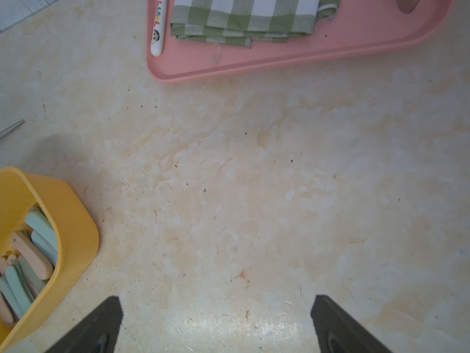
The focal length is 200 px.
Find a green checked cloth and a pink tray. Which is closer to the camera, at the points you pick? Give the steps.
Green checked cloth: at (215, 21), depth ≈ 22.6 cm
Pink tray: at (370, 27), depth ≈ 19.4 cm
Depths: 19.4 < 22.6
Closer: pink tray
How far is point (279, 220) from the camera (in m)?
0.218
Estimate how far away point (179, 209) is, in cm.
25.4
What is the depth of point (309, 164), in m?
0.211
